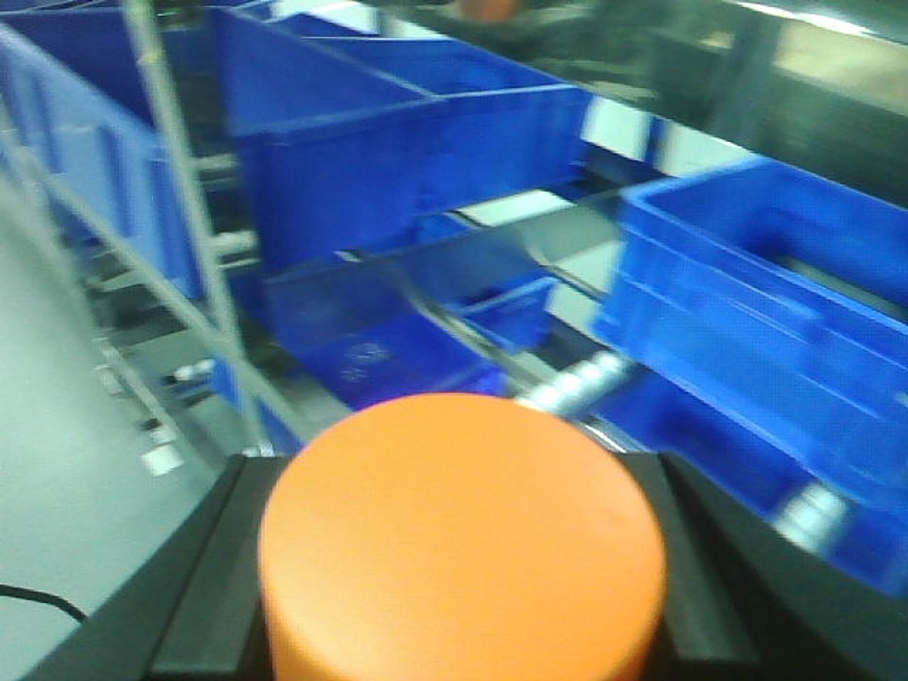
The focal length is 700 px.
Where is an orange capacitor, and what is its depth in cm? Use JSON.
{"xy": [463, 538], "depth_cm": 8.1}
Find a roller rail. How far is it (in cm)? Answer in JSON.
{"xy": [582, 382], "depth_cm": 72.0}
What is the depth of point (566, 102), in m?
1.067
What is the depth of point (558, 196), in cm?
118.4
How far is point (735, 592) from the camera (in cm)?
9.7
